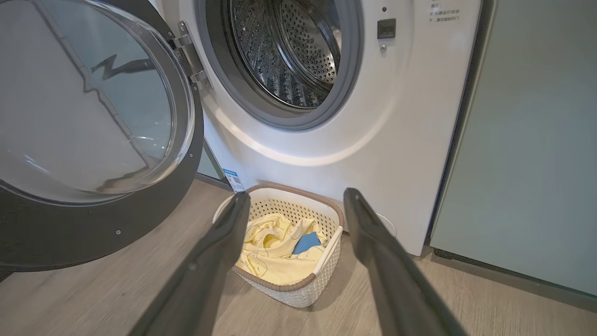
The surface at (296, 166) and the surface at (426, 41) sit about 13 in from each other.
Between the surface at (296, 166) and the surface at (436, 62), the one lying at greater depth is the surface at (296, 166).
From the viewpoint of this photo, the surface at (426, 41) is 10 in away.
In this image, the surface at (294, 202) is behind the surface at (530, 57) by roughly 15 in.
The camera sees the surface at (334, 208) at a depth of 20 in.
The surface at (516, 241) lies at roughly 14 in from the camera.
